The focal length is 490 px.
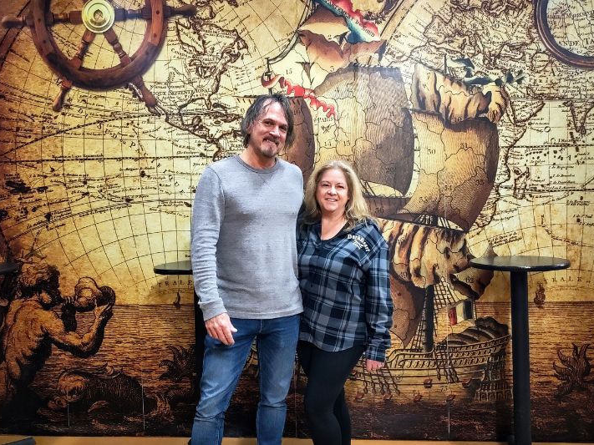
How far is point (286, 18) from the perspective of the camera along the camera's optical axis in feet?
8.24

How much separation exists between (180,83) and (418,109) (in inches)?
48.6

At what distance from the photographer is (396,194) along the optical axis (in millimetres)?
2516

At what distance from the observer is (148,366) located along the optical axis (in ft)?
8.61

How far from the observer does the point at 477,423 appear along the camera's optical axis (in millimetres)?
2533

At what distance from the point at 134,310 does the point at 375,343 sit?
54.9 inches

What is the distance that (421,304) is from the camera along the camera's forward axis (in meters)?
2.53

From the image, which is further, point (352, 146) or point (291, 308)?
point (352, 146)

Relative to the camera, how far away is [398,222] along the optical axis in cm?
252

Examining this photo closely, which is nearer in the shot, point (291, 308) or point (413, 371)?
point (291, 308)

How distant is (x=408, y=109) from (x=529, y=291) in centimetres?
113

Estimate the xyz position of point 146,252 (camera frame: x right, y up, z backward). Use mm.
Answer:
(-800, -160, -2605)

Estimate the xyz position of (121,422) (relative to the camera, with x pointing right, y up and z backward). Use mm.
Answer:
(-943, -1078, -2634)

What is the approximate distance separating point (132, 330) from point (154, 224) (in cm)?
58

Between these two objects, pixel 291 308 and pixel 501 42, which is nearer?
pixel 291 308

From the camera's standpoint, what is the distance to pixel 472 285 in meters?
2.51

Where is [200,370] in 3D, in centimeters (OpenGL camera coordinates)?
(-46, -71, -234)

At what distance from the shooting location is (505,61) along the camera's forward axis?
2.46 metres

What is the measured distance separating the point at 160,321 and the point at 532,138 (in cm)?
216

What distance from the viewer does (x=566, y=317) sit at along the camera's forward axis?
8.20 ft

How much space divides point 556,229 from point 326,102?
135 cm
